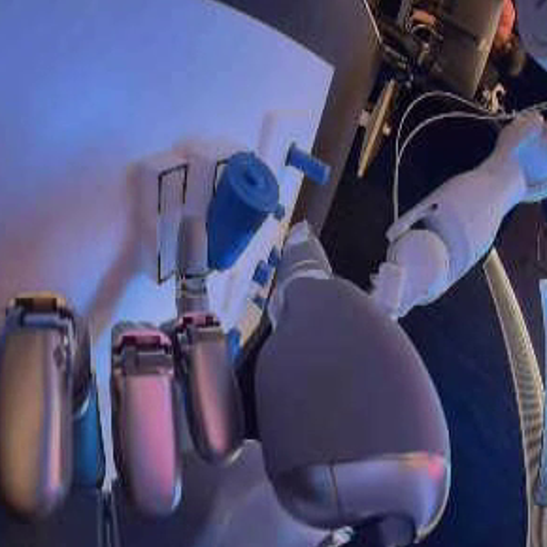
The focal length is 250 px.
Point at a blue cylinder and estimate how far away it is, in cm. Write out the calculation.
Position in the image: (246, 195)
Opposite edges: (212, 201), (261, 225)
Size in the image = √((261 - 212)² + (225 - 201)²) = 55 px
Actual size ≈ 3.0 cm
Depth = focal length · actual size / size in the image = 250 · 3.0 / 55 = 13.6 cm
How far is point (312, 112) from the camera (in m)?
0.259
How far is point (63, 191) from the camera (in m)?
0.082
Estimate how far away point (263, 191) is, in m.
0.143
